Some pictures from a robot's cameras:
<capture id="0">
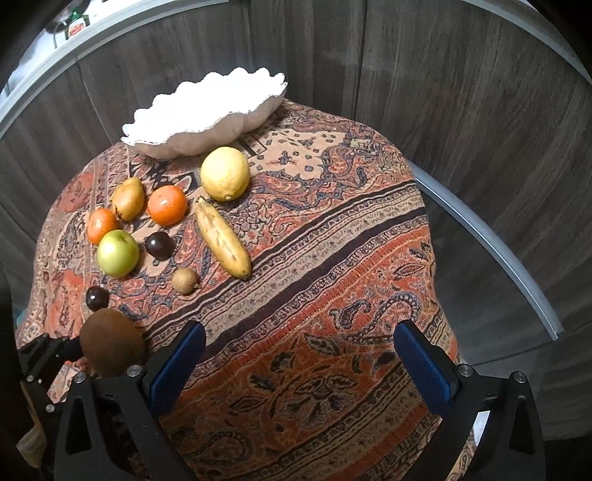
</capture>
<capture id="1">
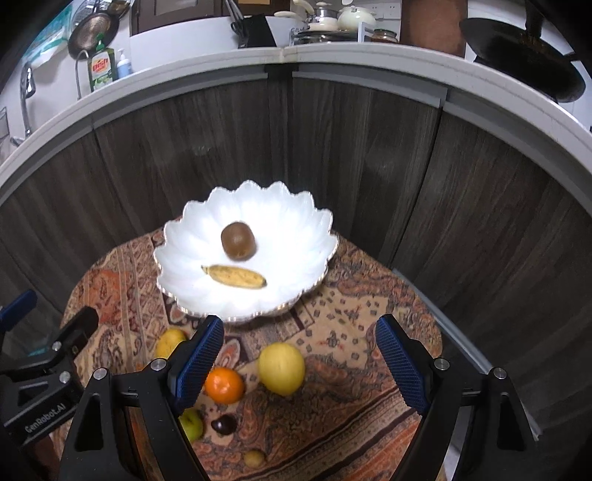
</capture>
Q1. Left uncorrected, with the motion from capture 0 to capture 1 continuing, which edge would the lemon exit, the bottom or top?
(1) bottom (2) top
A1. 1

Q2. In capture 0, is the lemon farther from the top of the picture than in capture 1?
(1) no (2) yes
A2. 1

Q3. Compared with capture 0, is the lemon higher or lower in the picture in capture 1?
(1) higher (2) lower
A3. 2

